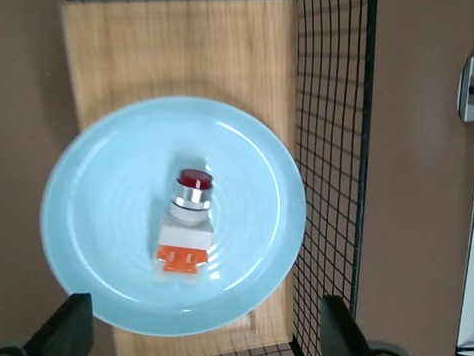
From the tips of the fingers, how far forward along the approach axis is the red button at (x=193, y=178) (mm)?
Estimated 98 millimeters.

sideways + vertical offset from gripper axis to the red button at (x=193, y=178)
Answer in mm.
It's 15 millimeters left and 48 millimeters up.

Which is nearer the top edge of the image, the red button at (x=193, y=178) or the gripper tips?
The red button at (x=193, y=178) is nearer the top of the image than the gripper tips.

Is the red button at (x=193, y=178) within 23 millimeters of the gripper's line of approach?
no

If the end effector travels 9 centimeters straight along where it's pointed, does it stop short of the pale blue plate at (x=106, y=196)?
yes

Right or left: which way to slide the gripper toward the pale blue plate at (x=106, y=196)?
I'd say left.

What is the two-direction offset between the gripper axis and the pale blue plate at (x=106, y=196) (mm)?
You'd move 78 millimeters left and 34 millimeters up.

